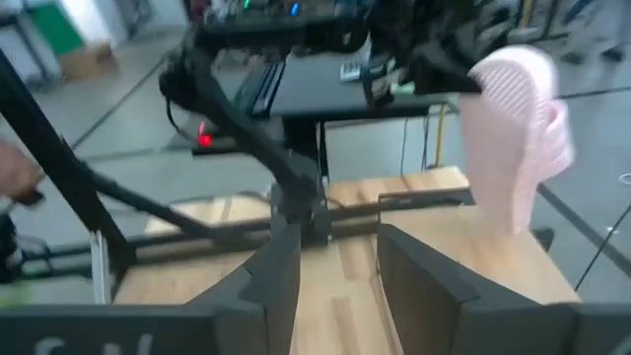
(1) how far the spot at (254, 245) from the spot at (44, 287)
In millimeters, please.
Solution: 425mm
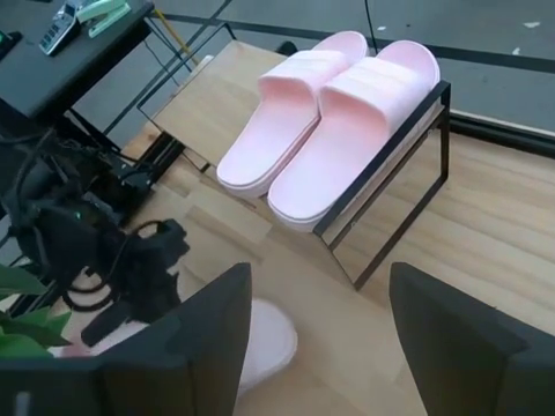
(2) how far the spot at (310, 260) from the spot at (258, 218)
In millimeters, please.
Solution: 126mm
